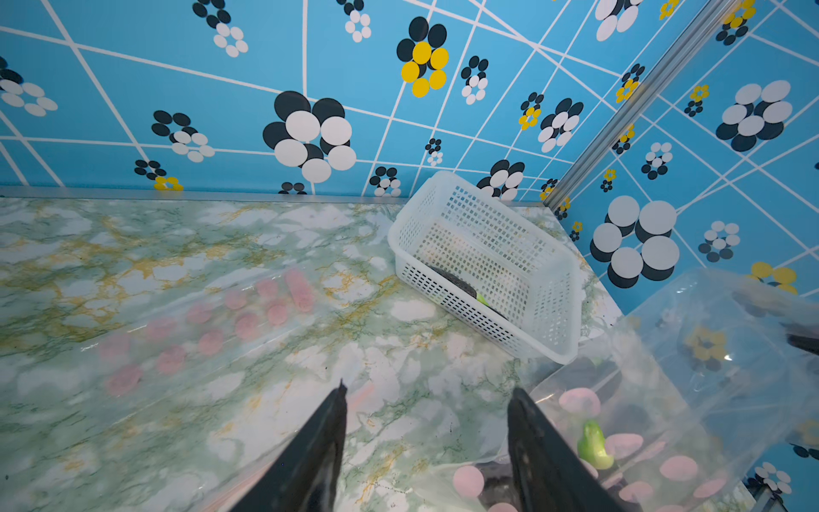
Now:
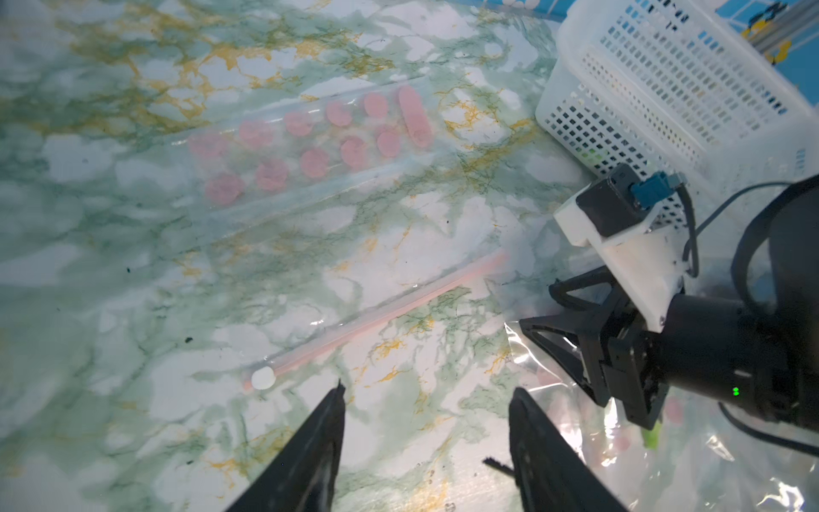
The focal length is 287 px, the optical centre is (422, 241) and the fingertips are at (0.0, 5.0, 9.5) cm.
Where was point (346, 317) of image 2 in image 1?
[226, 477]
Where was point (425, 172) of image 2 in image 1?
[307, 331]
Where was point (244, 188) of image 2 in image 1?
[142, 375]
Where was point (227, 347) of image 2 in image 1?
out of view
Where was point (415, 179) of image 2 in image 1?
[298, 338]
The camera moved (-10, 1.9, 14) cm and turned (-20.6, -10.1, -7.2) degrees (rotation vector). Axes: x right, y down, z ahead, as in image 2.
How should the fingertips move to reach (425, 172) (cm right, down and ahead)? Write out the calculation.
Match in image 1: (307, 331)
Lens distortion: small
With the camera's turn undone = (307, 331) rotated by (20.6, 10.1, 7.2) degrees = (363, 213)
Shift in x = 363 − 425 = -62 px
Pixels from centre = 363 − 422 = -59 px
Depth = (focal length × move right − pixels from centre × move ahead) / shift = (287 × (-10) − (-59) × 14) / (-62) = (-2870 − (-826)) / (-62) = -2044 / (-62) = 33.0 cm
Right of the camera ≈ 0.3 cm
Down from the camera ≈ -7.4 cm
Offset = (right, down, depth) − fingertips = (0.3, -7.4, 33.0) − (0.0, 5.0, 9.5) = (0.3, -12.4, 23.5) cm
Is that point where the fingertips would close? no
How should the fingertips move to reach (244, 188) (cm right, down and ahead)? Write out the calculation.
Match in image 1: (142, 375)
Lens distortion: small, but non-square pixels can throw off triangulation
Estimated depth ≈ 27.1 cm
Right of the camera ≈ -17.0 cm
Down from the camera ≈ -4.7 cm
Offset = (right, down, depth) − fingertips = (-17.0, -4.7, 27.1) − (0.0, 5.0, 9.5) = (-17.0, -9.7, 17.6) cm
Is that point where the fingertips would close? no
